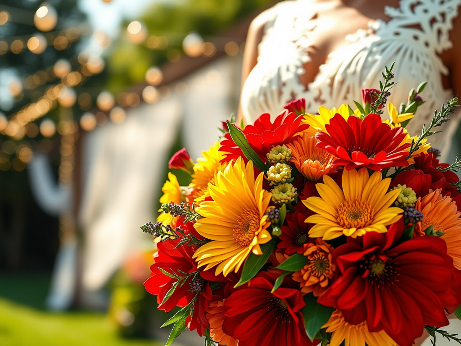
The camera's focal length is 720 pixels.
Which has the larger depth value, pixel (369, 72) or the thin greenery sprig near (172, 234)? Answer: Pixel (369, 72).
Find the distance between the orange flower near (316, 268) and the camera. In inches, please. Answer: 25.3 inches.
Need to know the nearer one: pixel (205, 171) or pixel (409, 284). Answer: Pixel (409, 284).
